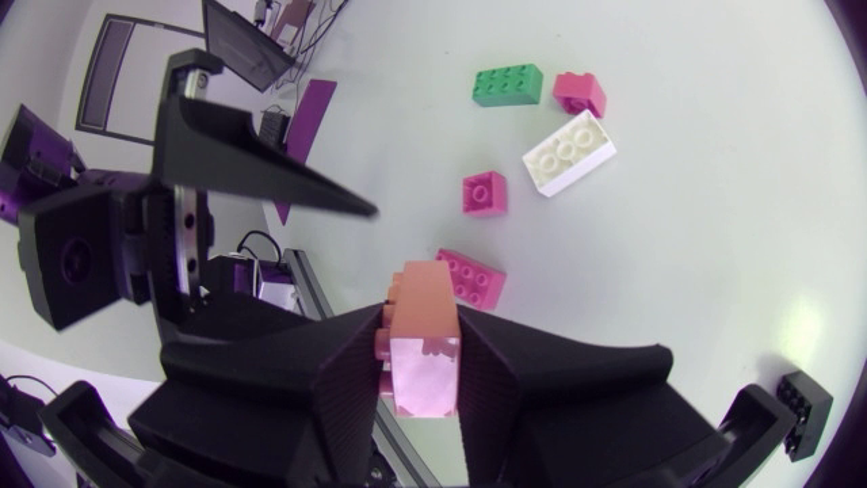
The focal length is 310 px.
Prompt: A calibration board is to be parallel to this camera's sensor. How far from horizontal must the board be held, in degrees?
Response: about 46°

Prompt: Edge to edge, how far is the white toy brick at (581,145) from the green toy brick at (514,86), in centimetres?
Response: about 4.8 centimeters

